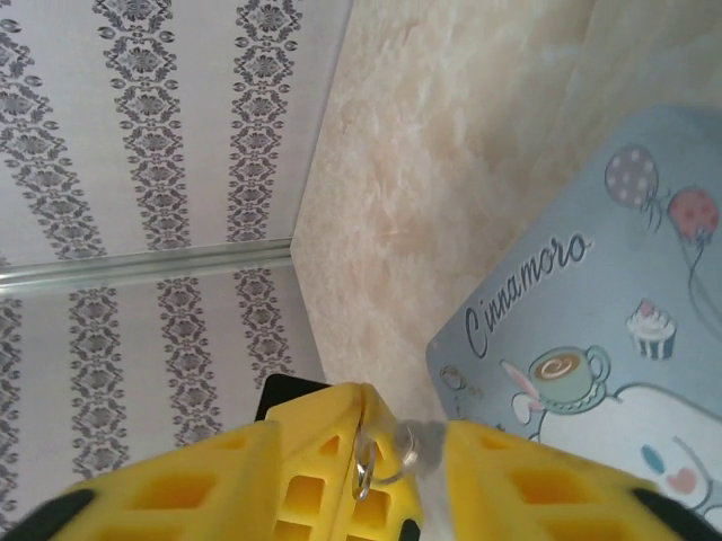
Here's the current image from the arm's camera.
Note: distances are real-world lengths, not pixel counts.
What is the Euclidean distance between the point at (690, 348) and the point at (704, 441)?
25 mm.

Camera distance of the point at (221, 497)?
63 mm.

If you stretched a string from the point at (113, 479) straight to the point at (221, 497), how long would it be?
19 mm.

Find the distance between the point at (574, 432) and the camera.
155 mm.

